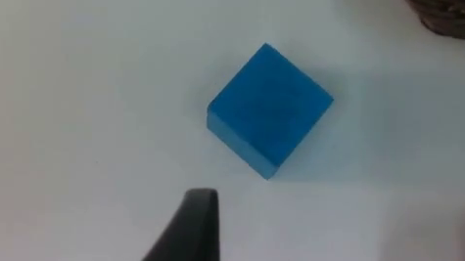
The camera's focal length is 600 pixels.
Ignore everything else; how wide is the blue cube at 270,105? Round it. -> 5 centimeters
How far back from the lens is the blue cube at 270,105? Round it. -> 32 centimeters
